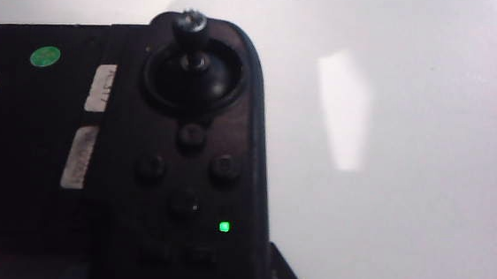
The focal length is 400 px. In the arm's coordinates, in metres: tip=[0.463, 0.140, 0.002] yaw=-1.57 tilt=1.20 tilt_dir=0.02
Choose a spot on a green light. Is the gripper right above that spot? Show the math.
Green light: pixel (223, 226)
Spot straight below the gripper: (181, 247)
Error right in the picture ≈ 0.011 m
Error up in the picture ≈ -0.001 m
Picture right, in the arm's axes = (cos(yaw), sin(yaw)) = (cos(-1.57), sin(-1.57)) = (0.001, -1.000)
Picture up, in the arm's axes = (-sin(yaw), cos(yaw)) = (1.000, 0.001)
Move = error right × picture right + error up × picture up = 0.011 × (0.001, -1.000) + (-0.001) × (1.000, 0.001) = (-0.001, -0.011) m
New position = tip + move = (0.463, 0.140) + (-0.001, -0.011) = (0.462, 0.129) m
Distance to move = √((-0.001)² + (-0.011)²) = 0.011 m
Lined up (within 0.02 m)? 0.011 < 0.02, so yes
